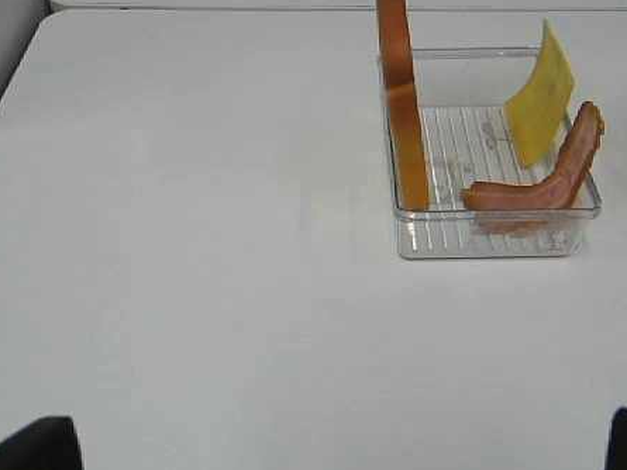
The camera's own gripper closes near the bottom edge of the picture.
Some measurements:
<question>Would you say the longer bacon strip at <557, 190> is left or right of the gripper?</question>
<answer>right</answer>
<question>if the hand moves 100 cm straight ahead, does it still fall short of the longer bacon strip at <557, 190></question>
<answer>Nope</answer>
